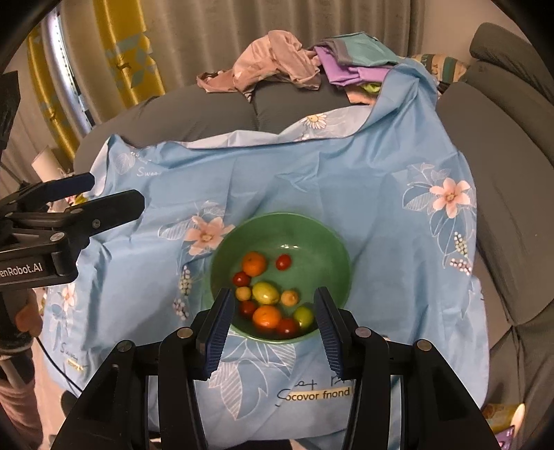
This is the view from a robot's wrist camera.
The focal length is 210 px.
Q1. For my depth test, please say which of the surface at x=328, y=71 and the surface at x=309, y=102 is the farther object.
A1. surface at x=309, y=102

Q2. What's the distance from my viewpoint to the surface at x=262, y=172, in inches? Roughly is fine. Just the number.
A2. 20

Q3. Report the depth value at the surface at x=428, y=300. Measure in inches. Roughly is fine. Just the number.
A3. 11

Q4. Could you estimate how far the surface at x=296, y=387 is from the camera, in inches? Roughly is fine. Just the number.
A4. 10

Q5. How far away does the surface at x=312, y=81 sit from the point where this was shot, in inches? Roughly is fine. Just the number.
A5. 18

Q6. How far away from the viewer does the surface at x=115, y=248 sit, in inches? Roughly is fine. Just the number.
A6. 16

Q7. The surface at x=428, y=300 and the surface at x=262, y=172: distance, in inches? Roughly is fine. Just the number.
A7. 18

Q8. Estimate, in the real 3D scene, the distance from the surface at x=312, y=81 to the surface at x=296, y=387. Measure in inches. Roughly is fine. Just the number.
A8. 26

